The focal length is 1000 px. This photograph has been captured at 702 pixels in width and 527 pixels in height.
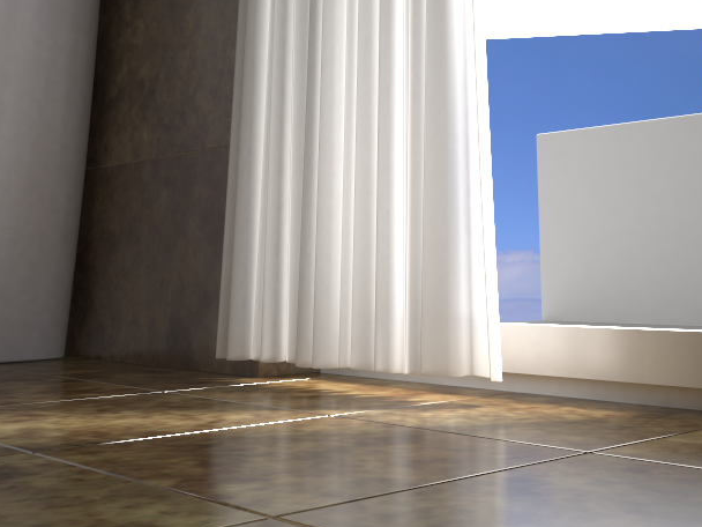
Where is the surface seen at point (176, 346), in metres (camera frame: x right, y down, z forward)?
(-0.29, 0.13, 1.73)

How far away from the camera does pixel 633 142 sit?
158 inches

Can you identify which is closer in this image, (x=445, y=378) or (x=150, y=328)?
(x=445, y=378)

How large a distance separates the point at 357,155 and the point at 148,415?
42cm

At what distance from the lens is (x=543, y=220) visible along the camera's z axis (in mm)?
4355

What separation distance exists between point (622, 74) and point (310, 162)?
14.7 m

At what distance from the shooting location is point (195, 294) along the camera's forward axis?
170 cm

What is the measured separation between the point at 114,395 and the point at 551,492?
0.75 metres

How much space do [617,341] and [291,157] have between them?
52 cm

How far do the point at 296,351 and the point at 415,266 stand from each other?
24cm

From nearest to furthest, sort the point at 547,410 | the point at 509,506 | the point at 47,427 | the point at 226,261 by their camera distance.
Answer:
the point at 509,506
the point at 47,427
the point at 547,410
the point at 226,261

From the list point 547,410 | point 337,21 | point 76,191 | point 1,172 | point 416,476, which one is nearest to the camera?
point 416,476

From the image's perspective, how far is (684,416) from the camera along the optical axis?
3.61 feet

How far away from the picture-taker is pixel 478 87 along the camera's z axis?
1.20m

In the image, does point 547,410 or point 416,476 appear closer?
point 416,476

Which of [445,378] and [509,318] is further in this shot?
[509,318]

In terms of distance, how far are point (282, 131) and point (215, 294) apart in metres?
0.33

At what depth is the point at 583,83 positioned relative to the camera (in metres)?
15.3

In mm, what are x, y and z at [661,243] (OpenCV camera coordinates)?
(1214, -77, 3925)

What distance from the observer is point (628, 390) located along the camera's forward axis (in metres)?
1.22

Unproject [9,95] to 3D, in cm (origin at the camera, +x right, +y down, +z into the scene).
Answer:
(-59, -29, 174)

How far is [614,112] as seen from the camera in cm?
1517

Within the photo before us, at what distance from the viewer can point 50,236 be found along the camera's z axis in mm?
1860
